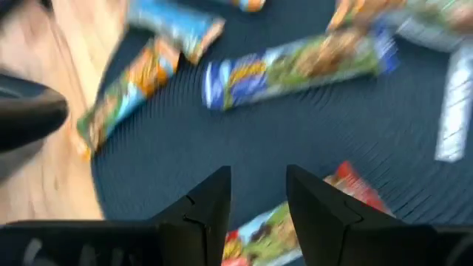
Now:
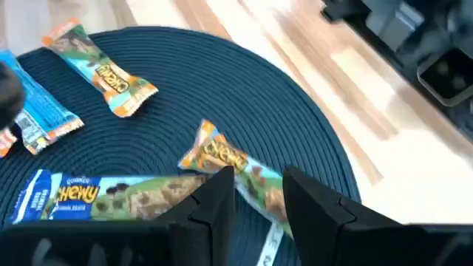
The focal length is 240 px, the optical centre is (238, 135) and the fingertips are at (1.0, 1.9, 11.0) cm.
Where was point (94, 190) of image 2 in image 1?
[261, 66]
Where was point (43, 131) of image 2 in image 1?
[197, 37]
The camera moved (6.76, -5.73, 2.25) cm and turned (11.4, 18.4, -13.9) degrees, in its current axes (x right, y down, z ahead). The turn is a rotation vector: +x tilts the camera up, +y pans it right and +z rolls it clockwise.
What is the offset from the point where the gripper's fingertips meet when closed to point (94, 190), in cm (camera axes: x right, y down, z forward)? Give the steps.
Same point in image 1: (261, 66)
Lens distortion: small
Without the rotation = (261, 66) rotated by (-11.4, -18.4, 13.9) degrees = (194, 113)
Parallax in x = 194 - 94 = 100 px
Pixels from centre = 194 - 238 = -44 px
Depth = (focal length * move right - pixels from centre * move ahead) / parallax = (240 * 6.76 - (-44) * 2.25) / 100 = (1622.4 - (-99)) / 100 = 1721.4 / 100 = 17.2 cm
Right of the camera = (x - centre x) * depth / focal length = (94 - 238) * 17.2 / 240 = -10.3 cm
Down from the camera = (y - centre y) * depth / focal length = (190 - 135) * 17.2 / 240 = 3.9 cm
Offset = (right, down, depth) - fingertips = (-10.3, 3.9, 17.2) - (1.0, 1.9, 11.0) = (-11.3, 2.0, 6.2) cm
Would closing now pinch that exact spot? no
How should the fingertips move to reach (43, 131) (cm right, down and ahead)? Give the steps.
Same point in image 1: (197, 37)
Lens distortion: small
Without the rotation = (197, 37) rotated by (-11.4, -18.4, 13.9) degrees = (137, 66)
Parallax in x = 137 - 43 = 94 px
Pixels from centre = 137 - 238 = -101 px
Depth = (focal length * move right - pixels from centre * move ahead) / parallax = (240 * 6.76 - (-101) * 2.25) / 94 = (1622.4 - (-227.25)) / 94 = 1849.65 / 94 = 19.7 cm
Right of the camera = (x - centre x) * depth / focal length = (43 - 238) * 19.7 / 240 = -16.0 cm
Down from the camera = (y - centre y) * depth / focal length = (131 - 135) * 19.7 / 240 = -0.3 cm
Offset = (right, down, depth) - fingertips = (-16.0, -0.3, 19.7) - (1.0, 1.9, 11.0) = (-17.0, -2.2, 8.7) cm
Would closing now pinch that exact spot? no
